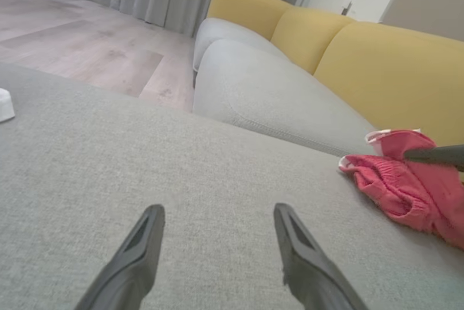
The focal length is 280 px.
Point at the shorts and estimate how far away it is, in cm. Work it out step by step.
Location: (423, 201)
Edges: (406, 226), (458, 172)
Span in pixels = √((458 − 406)² + (226 − 172)²) = 75 px
Physical span ≈ 7.4 cm
Distance from the camera = focal length × physical span / span in pixels = 280 × 7.4 / 75 = 27.6 cm
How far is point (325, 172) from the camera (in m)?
0.362
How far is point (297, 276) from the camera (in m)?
0.082
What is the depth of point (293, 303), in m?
0.183
